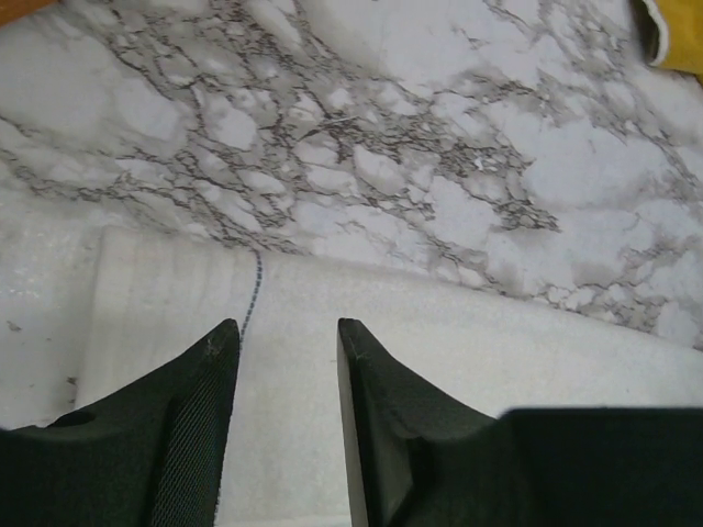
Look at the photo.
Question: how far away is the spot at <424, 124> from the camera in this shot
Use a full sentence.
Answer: Relative to the camera, the spot at <424, 124> sits at a depth of 312mm.

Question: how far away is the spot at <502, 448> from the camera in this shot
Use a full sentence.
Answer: Relative to the camera, the spot at <502, 448> sits at a depth of 36mm.

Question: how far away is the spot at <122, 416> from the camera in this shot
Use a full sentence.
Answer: Relative to the camera, the spot at <122, 416> sits at a depth of 70mm.

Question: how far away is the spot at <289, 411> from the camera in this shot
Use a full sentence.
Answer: Relative to the camera, the spot at <289, 411> sits at a depth of 251mm.

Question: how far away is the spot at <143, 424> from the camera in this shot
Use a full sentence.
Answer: Relative to the camera, the spot at <143, 424> sits at a depth of 67mm.

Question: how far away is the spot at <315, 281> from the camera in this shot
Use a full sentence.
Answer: Relative to the camera, the spot at <315, 281> sits at a depth of 264mm.

